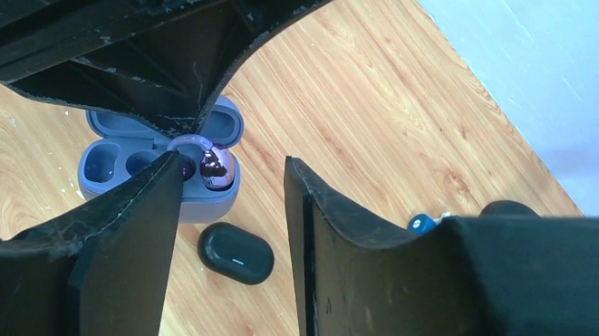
<question>Quick check: fingertips to the case near (x=131, y=145), along the approach axis, how far?</question>
<answer>8mm</answer>
<question>Estimate how far the small earbud near (x=217, y=163) sits to the left or right of the gripper tips.</question>
<answer>Left 5mm</answer>
<question>In which direction and by how much should the end effector translate sideways to align with the case near (x=131, y=145)?</question>
<answer>Left 40mm</answer>
<question>the depth at the small earbud near (x=217, y=163)?</question>
<answer>150mm</answer>
